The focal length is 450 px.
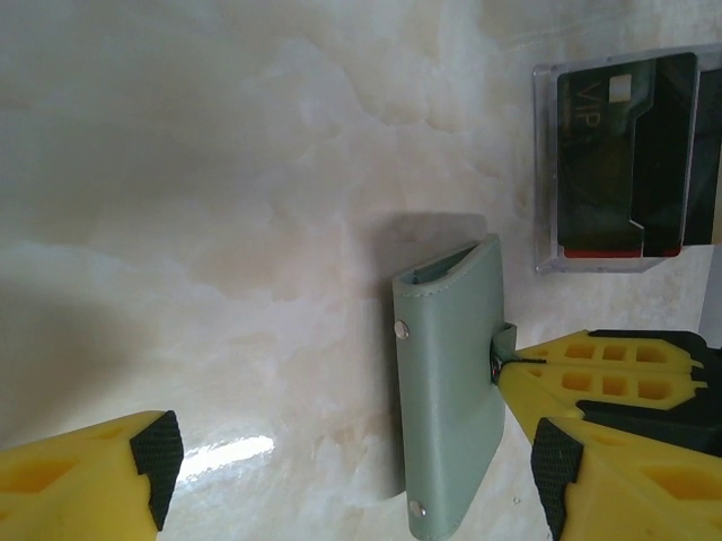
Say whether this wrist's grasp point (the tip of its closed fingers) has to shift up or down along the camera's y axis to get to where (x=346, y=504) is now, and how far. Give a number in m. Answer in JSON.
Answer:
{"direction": "down", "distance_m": 0.052}

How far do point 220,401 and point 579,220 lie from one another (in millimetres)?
195

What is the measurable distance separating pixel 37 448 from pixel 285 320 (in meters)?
0.072

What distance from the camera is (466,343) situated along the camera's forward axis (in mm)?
166

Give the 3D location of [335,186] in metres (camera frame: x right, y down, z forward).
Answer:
(-0.006, -0.028, 0.141)

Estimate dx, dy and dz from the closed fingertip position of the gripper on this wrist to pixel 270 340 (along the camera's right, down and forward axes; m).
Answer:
(-0.026, -0.014, 0.039)

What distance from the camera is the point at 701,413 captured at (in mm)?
134

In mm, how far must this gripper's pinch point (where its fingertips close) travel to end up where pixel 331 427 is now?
65

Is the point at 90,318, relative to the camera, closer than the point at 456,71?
Yes

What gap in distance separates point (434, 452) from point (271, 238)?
95 mm

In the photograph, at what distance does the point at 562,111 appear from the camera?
0.213m

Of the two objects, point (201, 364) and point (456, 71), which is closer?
point (201, 364)

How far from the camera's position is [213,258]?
0.117 metres

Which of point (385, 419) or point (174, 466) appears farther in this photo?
point (385, 419)

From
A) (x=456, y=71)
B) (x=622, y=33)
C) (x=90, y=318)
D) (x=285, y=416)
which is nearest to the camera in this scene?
(x=90, y=318)

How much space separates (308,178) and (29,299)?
7.6cm

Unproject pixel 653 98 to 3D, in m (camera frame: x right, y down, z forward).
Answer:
(0.135, -0.079, 0.197)

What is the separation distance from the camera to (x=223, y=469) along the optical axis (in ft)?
0.420

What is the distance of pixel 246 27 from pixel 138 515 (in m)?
0.113

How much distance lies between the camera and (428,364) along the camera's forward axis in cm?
14.9

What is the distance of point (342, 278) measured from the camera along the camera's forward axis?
14.8cm

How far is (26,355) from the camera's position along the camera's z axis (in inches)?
3.63

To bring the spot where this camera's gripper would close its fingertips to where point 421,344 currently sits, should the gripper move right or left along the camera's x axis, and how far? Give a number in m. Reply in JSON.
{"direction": "right", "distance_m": 0.022}

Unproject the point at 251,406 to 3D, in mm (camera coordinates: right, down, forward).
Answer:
(-30, 39, 131)

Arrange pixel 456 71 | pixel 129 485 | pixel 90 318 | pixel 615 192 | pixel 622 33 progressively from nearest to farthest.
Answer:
pixel 129 485
pixel 90 318
pixel 456 71
pixel 615 192
pixel 622 33

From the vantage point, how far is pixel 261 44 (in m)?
0.117

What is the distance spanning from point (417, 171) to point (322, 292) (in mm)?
60
